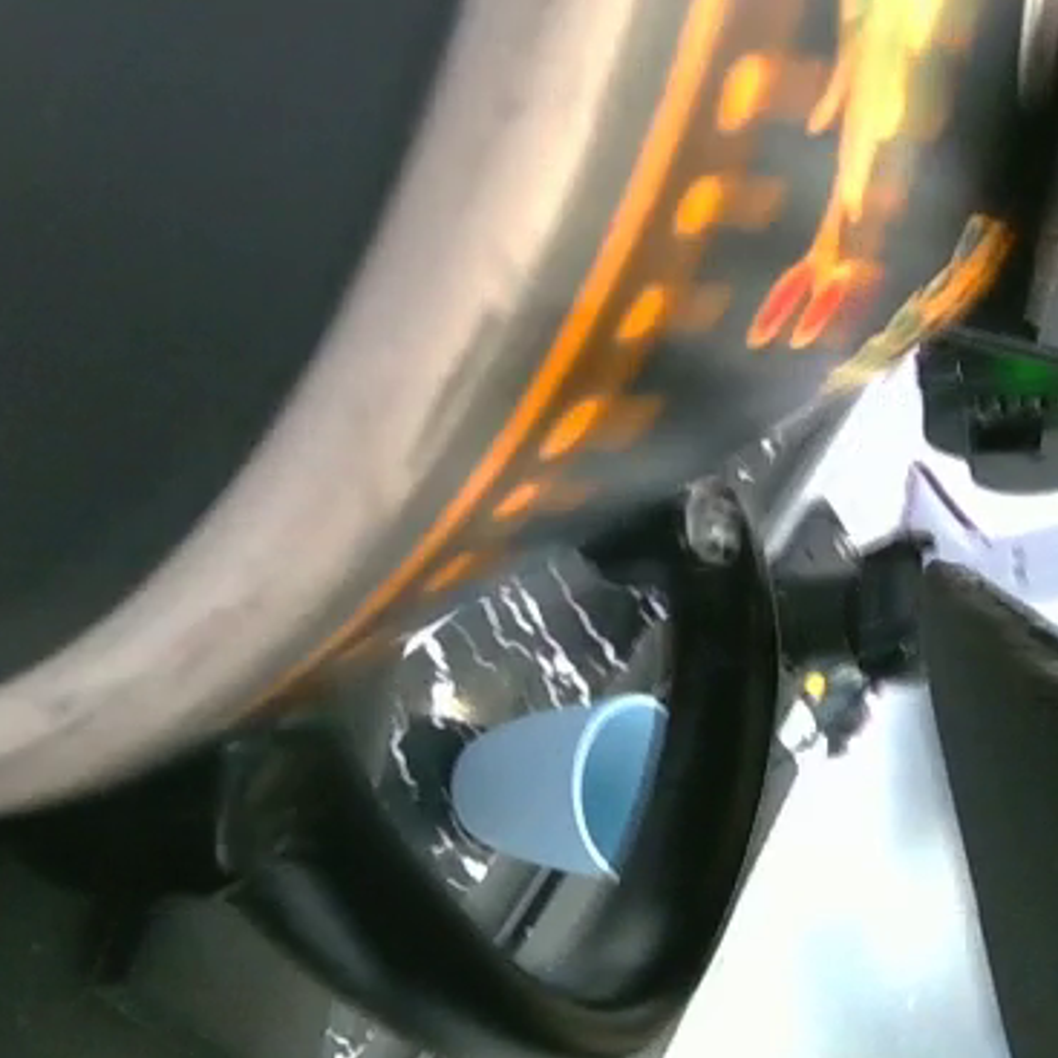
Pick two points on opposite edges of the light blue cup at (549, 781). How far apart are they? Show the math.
Actual size ≈ 7.1 cm
Opposite edges: (527, 859), (571, 707)
Size in pixels = √((571 - 527)² + (859 - 707)²) = 158 px
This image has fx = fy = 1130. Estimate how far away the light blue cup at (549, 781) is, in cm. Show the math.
Depth = focal length × actual size / size in pixels = 1130 × 7.1 / 158 = 50.8 cm
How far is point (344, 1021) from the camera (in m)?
0.48
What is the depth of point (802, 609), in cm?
72.5
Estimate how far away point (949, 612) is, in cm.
12.8
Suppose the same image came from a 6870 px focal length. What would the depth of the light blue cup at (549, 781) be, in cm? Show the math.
Depth = focal length × actual size / size in pixels = 6870 × 7.1 / 158 = 308.7 cm
